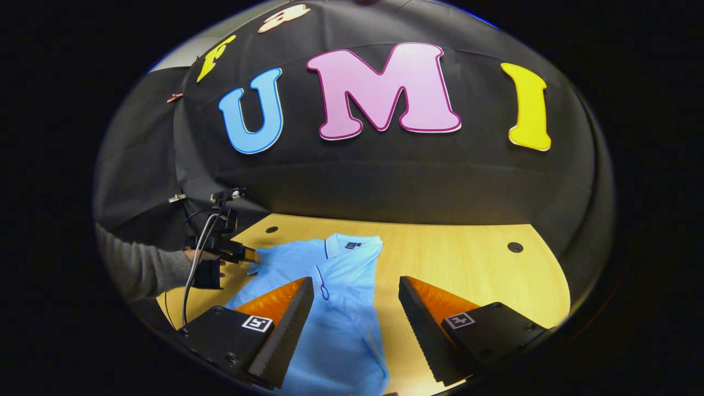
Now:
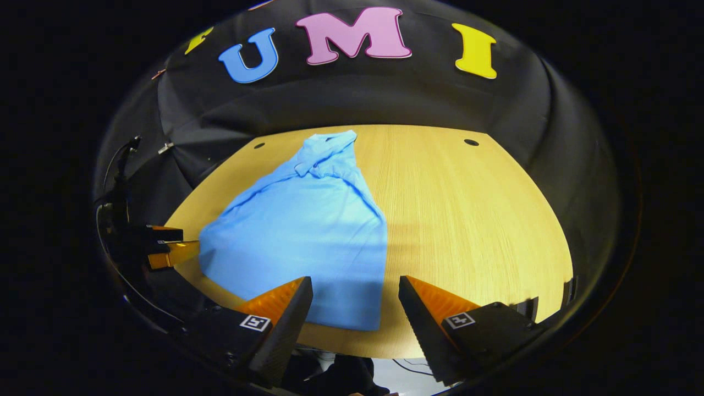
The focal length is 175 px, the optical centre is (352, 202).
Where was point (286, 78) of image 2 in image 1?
[300, 155]
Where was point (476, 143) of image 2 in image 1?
[520, 247]
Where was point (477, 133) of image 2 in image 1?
[520, 227]
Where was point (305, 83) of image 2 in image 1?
[318, 166]
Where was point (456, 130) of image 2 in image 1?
[498, 227]
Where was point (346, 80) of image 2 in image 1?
[372, 166]
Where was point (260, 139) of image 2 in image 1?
[275, 220]
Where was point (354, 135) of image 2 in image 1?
[380, 246]
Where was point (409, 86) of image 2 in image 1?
[451, 176]
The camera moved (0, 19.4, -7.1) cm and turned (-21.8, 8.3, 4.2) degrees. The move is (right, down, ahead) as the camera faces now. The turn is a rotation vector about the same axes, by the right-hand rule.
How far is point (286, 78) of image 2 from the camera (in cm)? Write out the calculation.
In image 1: (300, 155)
Lens distortion: too large to triangulate
Estimated depth ≈ 44.8 cm
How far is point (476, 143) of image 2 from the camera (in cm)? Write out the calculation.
In image 1: (520, 247)
Lens distortion: too large to triangulate
Estimated depth ≈ 42.4 cm
